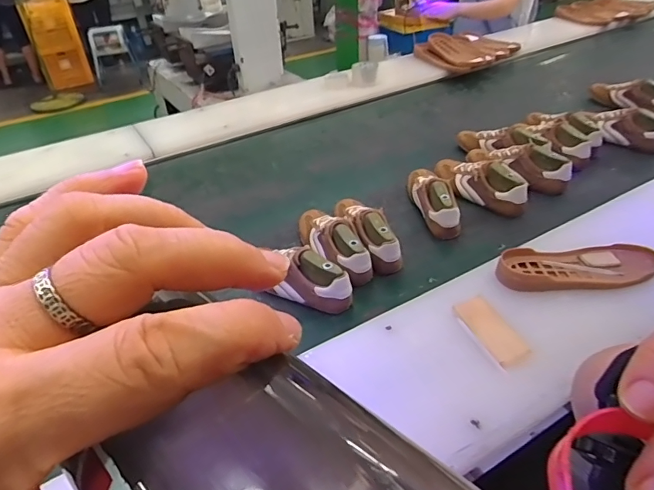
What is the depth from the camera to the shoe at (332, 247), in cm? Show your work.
Edges: (300, 216), (373, 276)
True size across the view ≈ 18.7 cm
Size in pixels = √((373 - 300)² + (276 - 216)²) = 94 px
Focal length ≈ 460 px
Distance = focal length · true size / size in pixels = 460 · 18.7 / 94 = 91.5 cm
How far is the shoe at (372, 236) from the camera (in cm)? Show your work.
Edges: (344, 198), (396, 272)
True size across the view ≈ 18.4 cm
Size in pixels = √((396 - 344)² + (272 - 198)²) = 90 px
Distance = focal length · true size / size in pixels = 460 · 18.4 / 90 = 94.0 cm
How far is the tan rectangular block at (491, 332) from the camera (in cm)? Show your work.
Edges: (463, 301), (519, 364)
True size across the view ≈ 12.2 cm
Size in pixels = √((519 - 463)² + (364 - 301)²) = 84 px
Distance = focal length · true size / size in pixels = 460 · 12.2 / 84 = 66.8 cm
